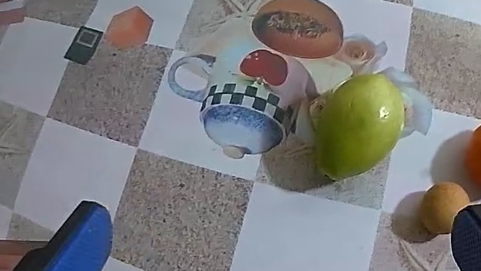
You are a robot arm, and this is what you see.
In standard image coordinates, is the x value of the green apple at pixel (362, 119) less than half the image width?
No

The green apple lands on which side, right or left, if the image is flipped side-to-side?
Left

